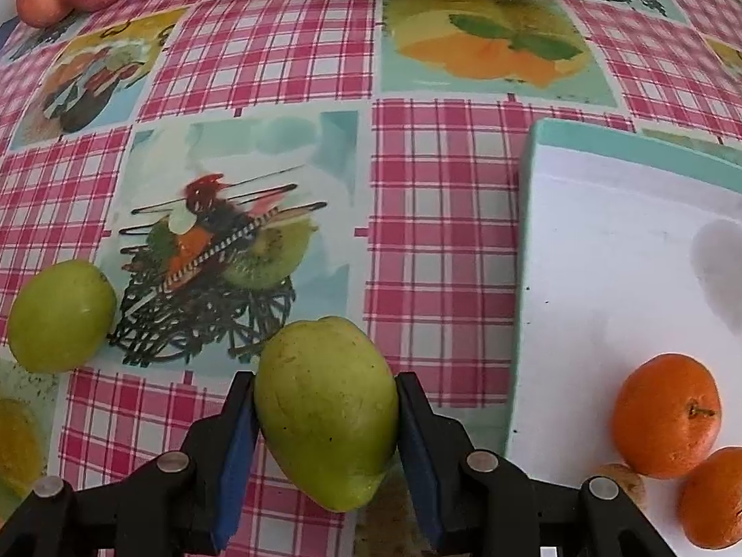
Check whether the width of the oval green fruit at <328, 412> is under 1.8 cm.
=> no
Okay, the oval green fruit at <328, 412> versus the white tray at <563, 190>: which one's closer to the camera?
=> the oval green fruit
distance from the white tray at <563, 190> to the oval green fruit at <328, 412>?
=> around 12.2 cm
